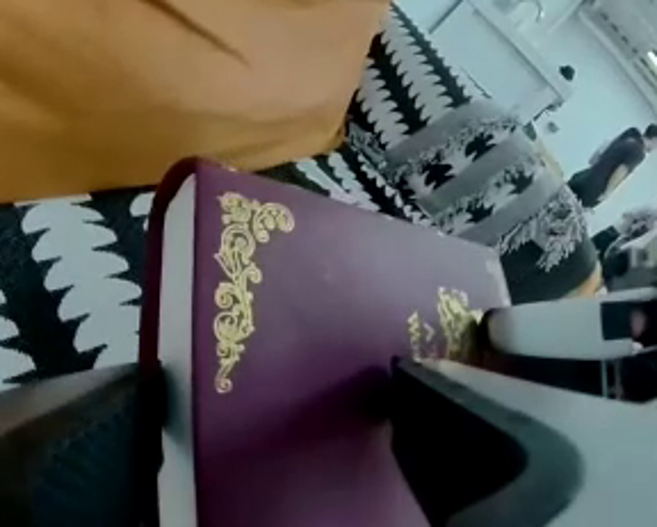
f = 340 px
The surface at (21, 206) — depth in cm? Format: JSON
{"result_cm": 13.9}

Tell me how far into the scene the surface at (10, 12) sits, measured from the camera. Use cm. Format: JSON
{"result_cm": 7.5}

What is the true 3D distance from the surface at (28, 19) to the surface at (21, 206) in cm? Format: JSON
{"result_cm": 10.0}

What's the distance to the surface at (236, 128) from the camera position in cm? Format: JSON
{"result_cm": 22.3}

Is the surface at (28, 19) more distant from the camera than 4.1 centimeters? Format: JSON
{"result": true}

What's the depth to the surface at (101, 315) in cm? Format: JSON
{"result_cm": 14.7}

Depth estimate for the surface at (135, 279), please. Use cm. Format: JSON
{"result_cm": 16.8}

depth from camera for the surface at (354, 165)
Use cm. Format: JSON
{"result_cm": 42.9}

